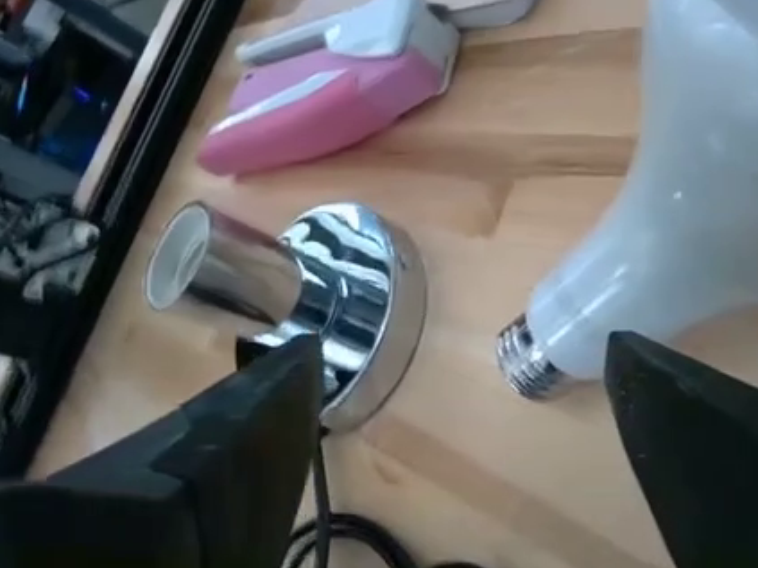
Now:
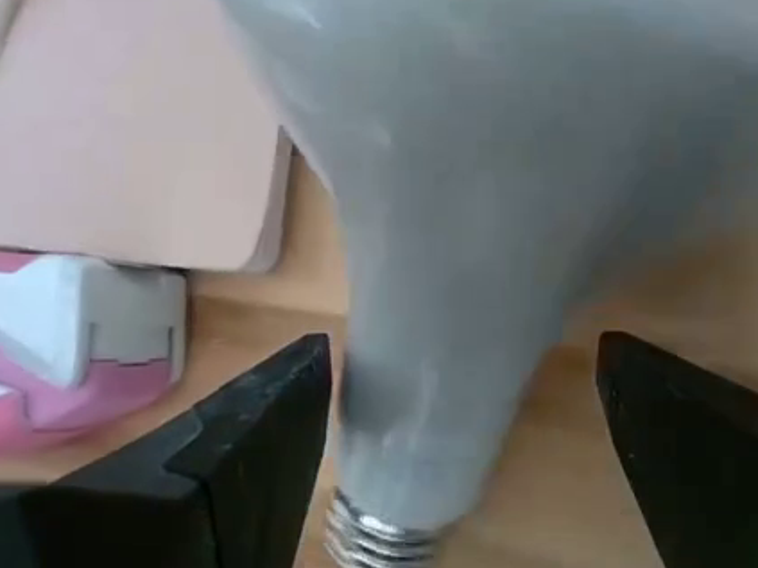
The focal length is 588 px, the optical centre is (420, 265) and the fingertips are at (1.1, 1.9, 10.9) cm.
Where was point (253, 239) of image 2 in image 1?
out of view
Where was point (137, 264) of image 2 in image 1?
[438, 5]
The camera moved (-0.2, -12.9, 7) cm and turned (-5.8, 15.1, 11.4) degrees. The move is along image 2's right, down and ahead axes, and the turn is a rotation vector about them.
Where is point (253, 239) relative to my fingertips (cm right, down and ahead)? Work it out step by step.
Match in image 1: out of view, so can't triangulate
Depth by eye ≈ 15.3 cm
Right of the camera = (x - centre x) · depth / focal length = (253 - 420) · 15.3 / 588 = -4.3 cm
Down from the camera = (y - centre y) · depth / focal length = (239 - 265) · 15.3 / 588 = -0.7 cm
From the fingertips = (right, down, depth) - fingertips = (-4.3, -0.7, 15.3) - (1.1, 1.9, 10.9) = (-5.4, -2.6, 4.4) cm
Between the fingers? no
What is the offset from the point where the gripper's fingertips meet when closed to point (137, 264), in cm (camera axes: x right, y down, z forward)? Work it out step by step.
Match in image 1: (438, 5)
Lens distortion: small
With the camera's turn undone = (438, 5) rotated by (5.8, -15.1, -11.4) degrees = (214, -64)
Disparity in y = -64 - 264 = -328 px
Pixels from centre = -64 - 265 = -329 px
Depth = (focal length · move down - pixels from centre · move ahead) / disparity = (588 · (-12.9) - (-329) · 7) / (-328) = (-7585.2 - (-2303)) / (-328) = -5282.2 / (-328) = 16.1 cm
Right of the camera = (x - centre x) · depth / focal length = (137 - 420) · 16.1 / 588 = -7.7 cm
Down from the camera = (y - centre y) · depth / focal length = (264 - 265) · 16.1 / 588 = 0.0 cm
From the fingertips = (right, down, depth) - fingertips = (-7.7, 0.0, 16.1) - (1.1, 1.9, 10.9) = (-8.8, -1.9, 5.2) cm
Between the fingers? no
